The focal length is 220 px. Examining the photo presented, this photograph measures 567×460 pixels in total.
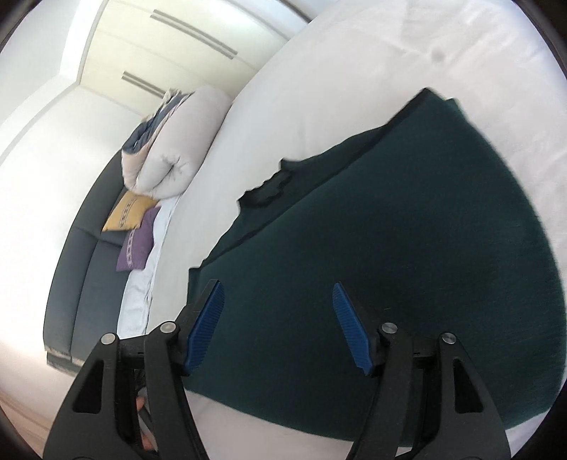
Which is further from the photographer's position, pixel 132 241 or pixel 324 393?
pixel 132 241

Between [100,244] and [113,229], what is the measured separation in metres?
0.291

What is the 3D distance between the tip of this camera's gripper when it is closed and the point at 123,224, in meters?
1.524

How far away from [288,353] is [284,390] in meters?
0.032

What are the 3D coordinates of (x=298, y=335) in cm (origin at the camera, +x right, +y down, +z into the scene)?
(1.5, 7.4, 14.3)

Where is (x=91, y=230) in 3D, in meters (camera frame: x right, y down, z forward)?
(-1.522, -0.003, 1.327)

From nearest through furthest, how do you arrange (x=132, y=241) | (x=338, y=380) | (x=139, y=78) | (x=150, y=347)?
(x=150, y=347), (x=338, y=380), (x=132, y=241), (x=139, y=78)

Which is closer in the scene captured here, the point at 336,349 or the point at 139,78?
the point at 336,349

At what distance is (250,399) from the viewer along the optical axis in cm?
15.2

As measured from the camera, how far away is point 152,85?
6.327 ft

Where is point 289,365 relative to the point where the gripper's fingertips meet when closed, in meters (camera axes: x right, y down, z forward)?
(0.008, 0.061, 0.009)

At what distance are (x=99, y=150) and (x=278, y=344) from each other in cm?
283.5

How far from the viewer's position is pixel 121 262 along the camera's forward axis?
1.177 metres

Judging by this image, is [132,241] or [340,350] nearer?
[340,350]

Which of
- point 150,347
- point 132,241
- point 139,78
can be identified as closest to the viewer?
point 150,347

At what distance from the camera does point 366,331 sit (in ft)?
0.245

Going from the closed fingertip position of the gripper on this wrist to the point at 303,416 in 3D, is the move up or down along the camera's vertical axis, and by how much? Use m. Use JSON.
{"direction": "down", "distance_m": 0.093}

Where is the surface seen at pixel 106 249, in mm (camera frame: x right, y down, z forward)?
(-1348, 148, 1354)

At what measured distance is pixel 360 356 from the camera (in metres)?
0.071

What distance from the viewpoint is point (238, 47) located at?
1.598 metres

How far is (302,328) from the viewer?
0.143 meters

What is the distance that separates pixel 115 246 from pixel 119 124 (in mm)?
1810

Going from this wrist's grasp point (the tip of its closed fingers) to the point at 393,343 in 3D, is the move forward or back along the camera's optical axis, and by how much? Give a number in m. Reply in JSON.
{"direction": "back", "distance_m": 0.065}

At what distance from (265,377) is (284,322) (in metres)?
0.051

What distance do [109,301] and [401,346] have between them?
179.8 centimetres

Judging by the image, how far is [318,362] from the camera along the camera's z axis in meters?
0.123

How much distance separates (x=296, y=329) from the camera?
146 mm
